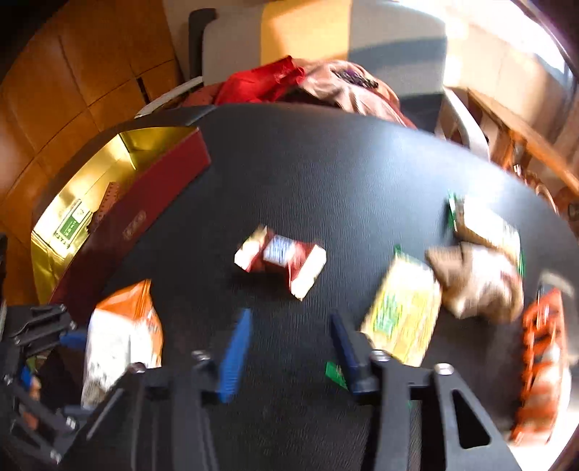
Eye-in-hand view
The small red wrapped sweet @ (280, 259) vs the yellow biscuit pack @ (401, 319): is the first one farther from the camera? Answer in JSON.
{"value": true}
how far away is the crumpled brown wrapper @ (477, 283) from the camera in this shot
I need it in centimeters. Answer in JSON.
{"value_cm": 11.2}
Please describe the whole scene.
Several small wrapped packets are spread out on a dark tabletop, with an open dark red box with a gold interior on the left. Black mechanical gripper parts reach in from the bottom of the view. Chairs and some red and pinkish fabric can be seen behind the table.
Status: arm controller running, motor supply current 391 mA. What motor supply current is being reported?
391 mA
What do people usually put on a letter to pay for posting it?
A postage stamp
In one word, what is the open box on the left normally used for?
Storage
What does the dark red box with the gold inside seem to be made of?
It seems to be made of stiff cardboard.
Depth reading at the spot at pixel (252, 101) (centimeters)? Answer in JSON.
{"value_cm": 52.8}
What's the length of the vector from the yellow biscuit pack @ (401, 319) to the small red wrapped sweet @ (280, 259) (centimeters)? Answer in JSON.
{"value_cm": 9.2}
